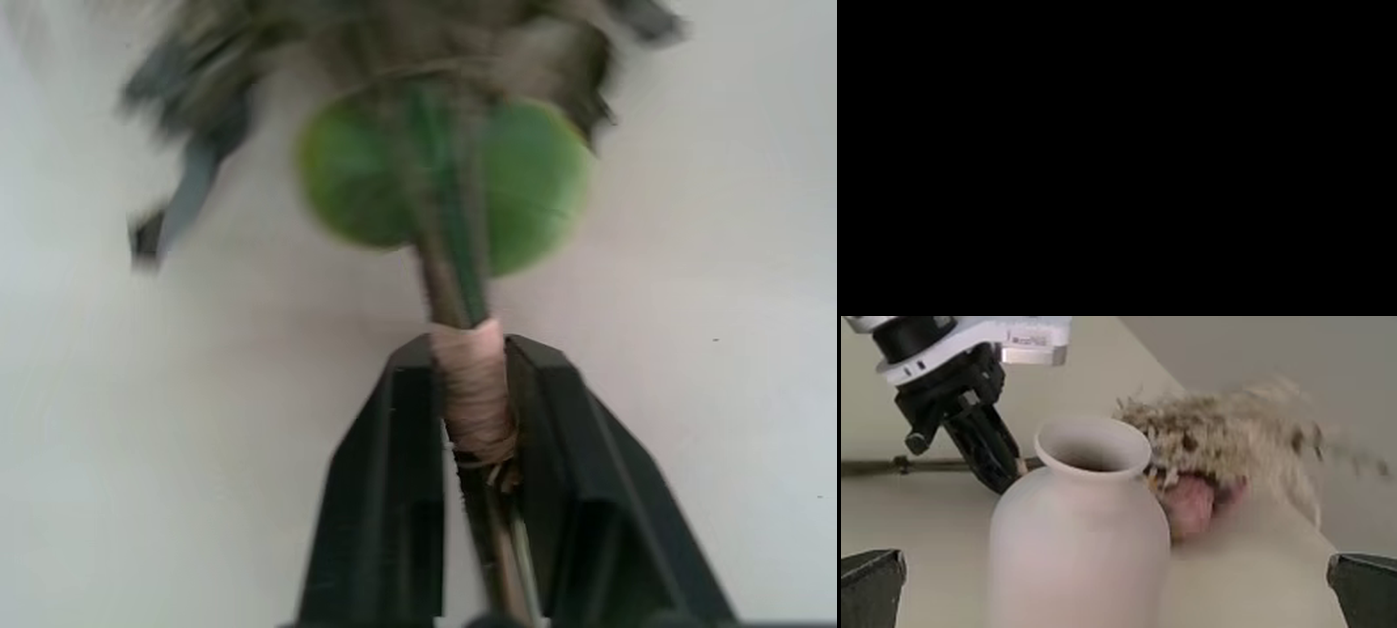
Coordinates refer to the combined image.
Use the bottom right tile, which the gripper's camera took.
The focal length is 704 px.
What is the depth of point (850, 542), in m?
0.434
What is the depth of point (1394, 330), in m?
0.903
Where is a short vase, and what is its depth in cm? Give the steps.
Position in the image: (1067, 582)
Opposite edges: (989, 578), (1165, 578)
Span in the image = 1165 - 989 = 176 px
True span ≈ 7.4 cm
Distance = focal length · true span / span in the image = 704 · 7.4 / 176 = 29.6 cm
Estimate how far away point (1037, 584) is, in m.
0.279
